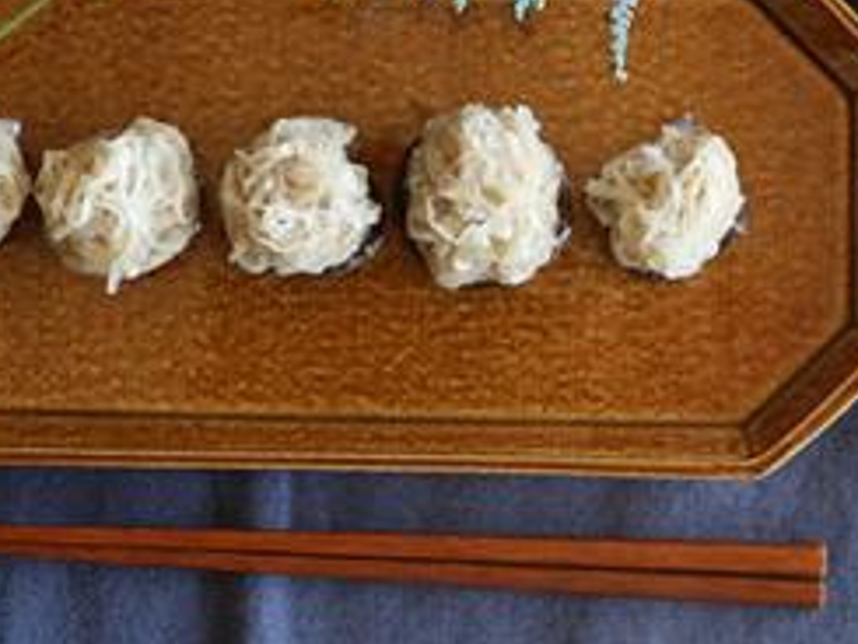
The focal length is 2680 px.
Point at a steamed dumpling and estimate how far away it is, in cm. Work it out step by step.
Pixel: (485, 197)
Edges: (481, 106), (488, 281)
Apparent size = √((488 - 481)² + (281 - 106)²) = 175 px
True size ≈ 3.8 cm
Distance from the camera = focal length · true size / apparent size = 2680 · 3.8 / 175 = 58.2 cm
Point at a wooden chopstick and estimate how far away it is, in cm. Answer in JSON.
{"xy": [393, 558], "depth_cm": 60.1}
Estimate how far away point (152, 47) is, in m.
0.61
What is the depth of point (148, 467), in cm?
60.3
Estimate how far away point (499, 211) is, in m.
0.58
